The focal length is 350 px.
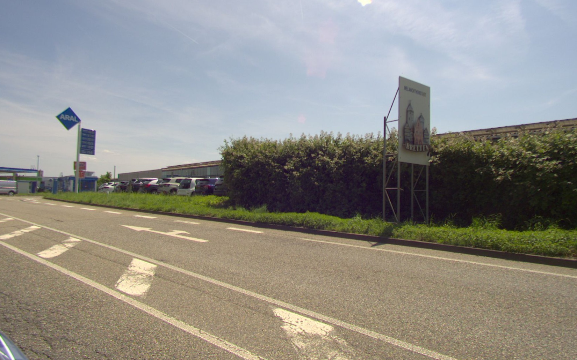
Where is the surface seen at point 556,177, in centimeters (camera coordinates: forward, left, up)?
(796, -601, 7)

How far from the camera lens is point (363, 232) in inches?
344

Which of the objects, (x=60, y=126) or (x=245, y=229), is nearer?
(x=245, y=229)

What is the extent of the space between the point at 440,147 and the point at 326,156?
4140 millimetres

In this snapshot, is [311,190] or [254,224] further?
[311,190]

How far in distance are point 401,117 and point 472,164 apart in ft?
8.19

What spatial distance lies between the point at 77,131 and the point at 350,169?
2929 centimetres

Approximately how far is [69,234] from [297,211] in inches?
287

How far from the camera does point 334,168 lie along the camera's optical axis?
40.0ft

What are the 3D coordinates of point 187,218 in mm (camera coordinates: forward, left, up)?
(13548, 3921, -1447)

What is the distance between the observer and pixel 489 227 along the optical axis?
9.34 m

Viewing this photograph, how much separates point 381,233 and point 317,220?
6.53 feet

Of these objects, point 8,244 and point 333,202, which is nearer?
point 8,244

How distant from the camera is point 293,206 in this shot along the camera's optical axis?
514 inches

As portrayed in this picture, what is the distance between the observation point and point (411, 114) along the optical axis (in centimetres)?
981

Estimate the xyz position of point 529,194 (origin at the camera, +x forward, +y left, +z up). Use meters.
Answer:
(8.81, -6.00, -0.34)

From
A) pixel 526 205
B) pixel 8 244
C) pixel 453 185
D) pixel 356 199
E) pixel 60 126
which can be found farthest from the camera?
pixel 60 126

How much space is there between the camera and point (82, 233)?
10155mm

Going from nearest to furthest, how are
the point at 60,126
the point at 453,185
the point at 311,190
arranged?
the point at 453,185
the point at 311,190
the point at 60,126

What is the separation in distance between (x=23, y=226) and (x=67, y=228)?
6.25 ft

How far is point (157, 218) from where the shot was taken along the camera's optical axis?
1490 cm

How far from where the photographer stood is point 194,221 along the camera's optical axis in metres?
13.1

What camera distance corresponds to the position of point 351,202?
1198 cm
